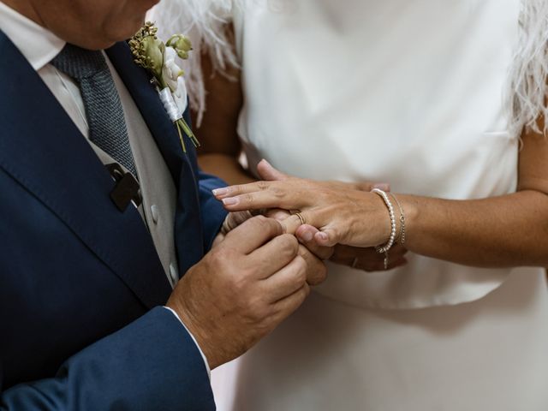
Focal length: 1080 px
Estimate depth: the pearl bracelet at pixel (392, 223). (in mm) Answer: Approx. 1172 millimetres.
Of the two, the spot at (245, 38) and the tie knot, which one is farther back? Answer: The spot at (245, 38).
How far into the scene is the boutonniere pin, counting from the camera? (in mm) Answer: Approx. 1149 millimetres.
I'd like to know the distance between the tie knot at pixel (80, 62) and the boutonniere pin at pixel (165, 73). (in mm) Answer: Approx. 147 millimetres.
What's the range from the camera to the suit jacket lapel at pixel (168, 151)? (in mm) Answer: Approx. 1144 millimetres.
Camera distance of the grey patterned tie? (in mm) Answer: Approx. 1031 millimetres.
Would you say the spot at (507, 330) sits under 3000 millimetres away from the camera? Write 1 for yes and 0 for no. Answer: 1
